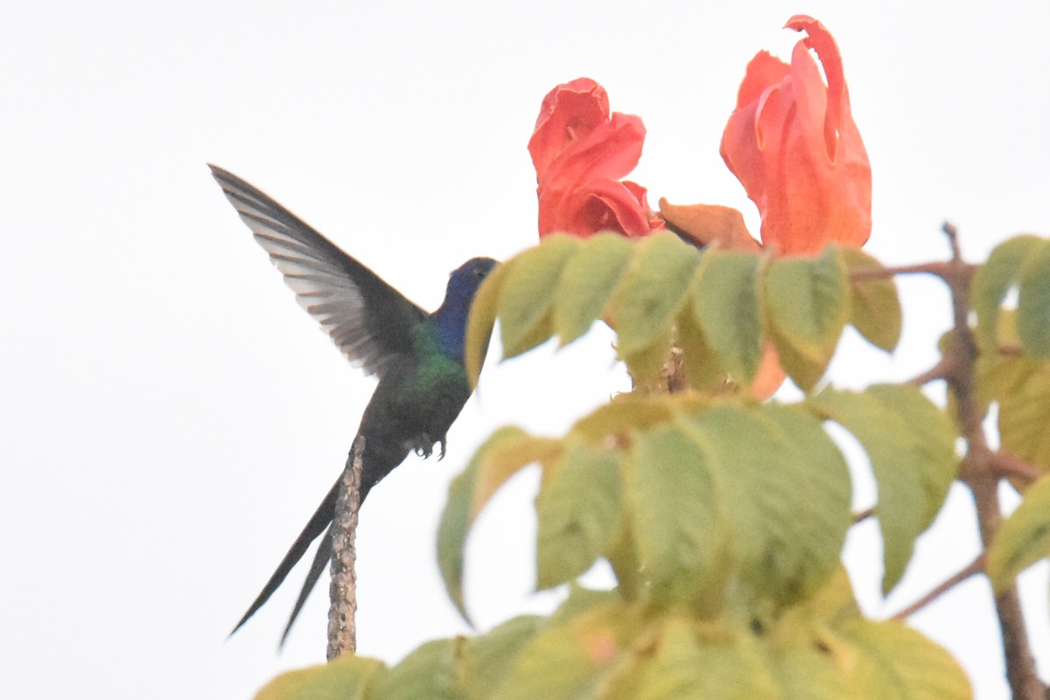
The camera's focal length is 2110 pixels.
- measured depth of the twig at (345, 557) (mm): 684
- the twig at (345, 557) grasp width (mm): 7
- the orange flower at (801, 147) - width (mm): 45
- camera-to-orange flower at (801, 147) distance (mm): 695
